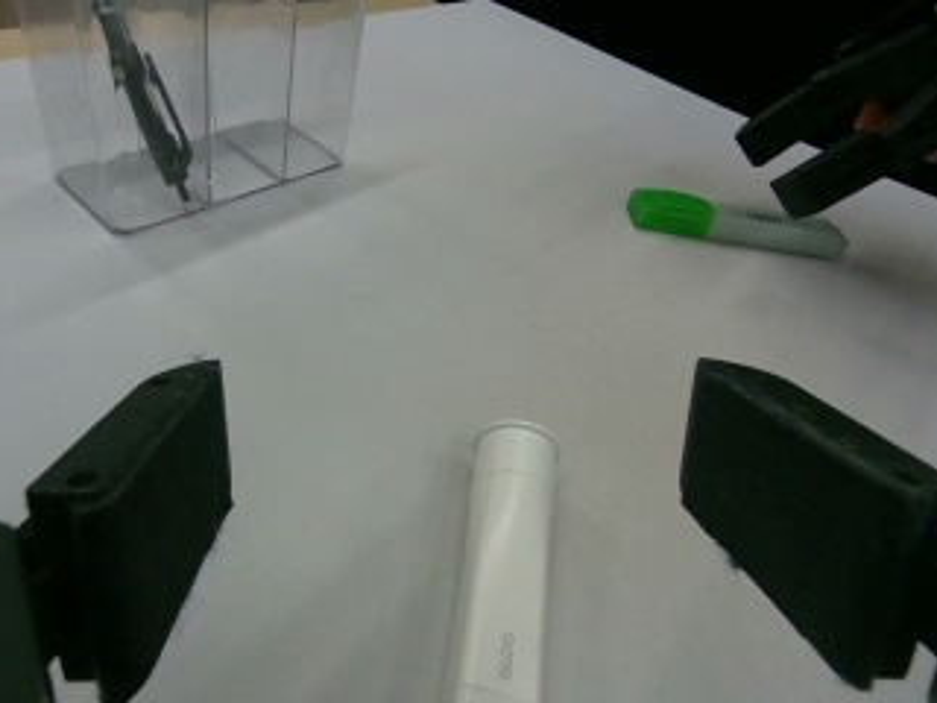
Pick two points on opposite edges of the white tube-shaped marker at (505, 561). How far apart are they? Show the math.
Real span ≈ 2.0 cm
Edges: (468, 559), (547, 565)
Span in the image = √((547 − 468)² + (565 − 559)²) = 79 px
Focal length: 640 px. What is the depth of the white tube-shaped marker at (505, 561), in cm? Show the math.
Distance = focal length × real span ÷ span in the image = 640 × 2.0 ÷ 79 = 16.2 cm
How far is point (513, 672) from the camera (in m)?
0.140
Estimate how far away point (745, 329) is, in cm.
29.1
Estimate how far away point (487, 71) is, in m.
0.469
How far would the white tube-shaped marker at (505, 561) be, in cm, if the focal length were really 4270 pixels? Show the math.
Distance = focal length × real span ÷ span in the image = 4270 × 2.0 ÷ 79 = 108.1 cm
